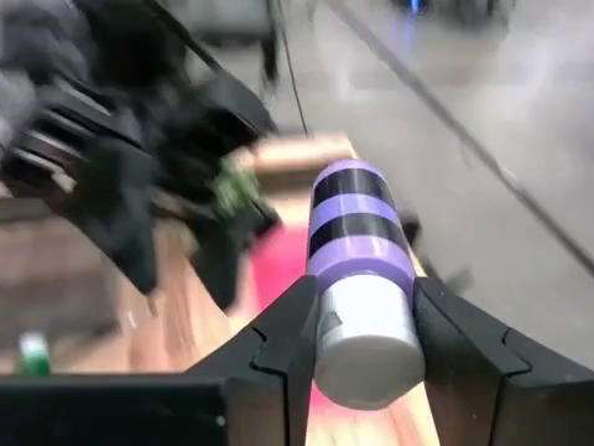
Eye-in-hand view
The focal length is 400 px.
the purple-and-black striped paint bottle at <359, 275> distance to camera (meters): 0.1
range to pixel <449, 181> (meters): 2.3
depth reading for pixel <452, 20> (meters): 4.8
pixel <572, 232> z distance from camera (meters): 2.0
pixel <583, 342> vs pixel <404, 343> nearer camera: pixel <404, 343>
